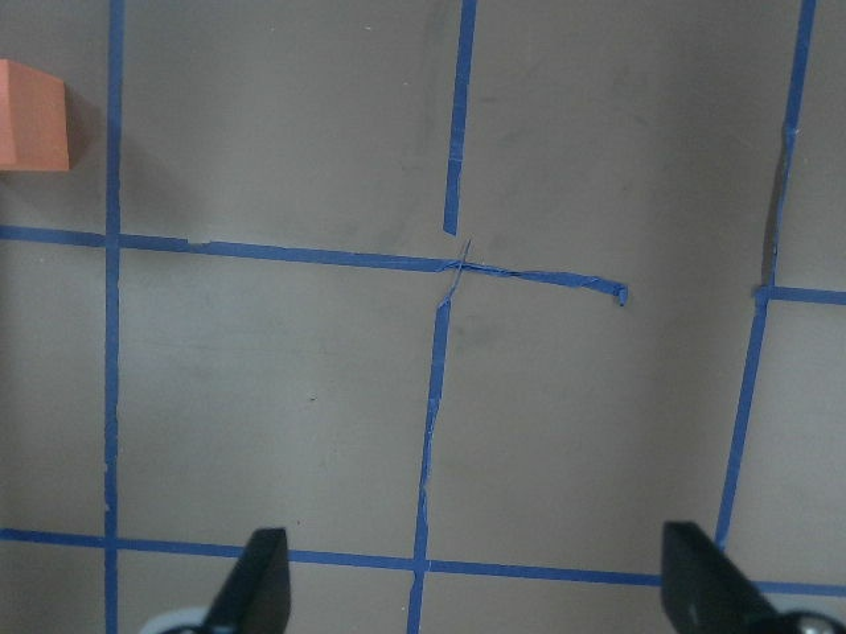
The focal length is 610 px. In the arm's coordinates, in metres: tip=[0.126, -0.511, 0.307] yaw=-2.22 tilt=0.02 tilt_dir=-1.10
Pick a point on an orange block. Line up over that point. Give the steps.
Orange block: pixel (33, 126)
Where the gripper would land: (441, 361)
Gap right in the image ≈ -0.265 m
Gap up in the image ≈ 0.170 m
Image right, in the arm's axes = (cos(yaw), sin(yaw)) = (cos(-2.22), sin(-2.22)) = (-0.605, -0.797)
Image up, in the arm's axes = (-sin(yaw), cos(yaw)) = (0.797, -0.605)
Move = gap right × image right + gap up × image up = -0.265 × (-0.605, -0.797) + 0.170 × (0.797, -0.605) = (0.296, 0.108) m
New position = tip + move = (0.126, -0.511) + (0.296, 0.108) = (0.422, -0.403) m
Distance to move = √(0.296² + 0.108²) = 0.315 m
Lined up before moving (within 0.02 m)? 0.315 ≥ 0.02, so no
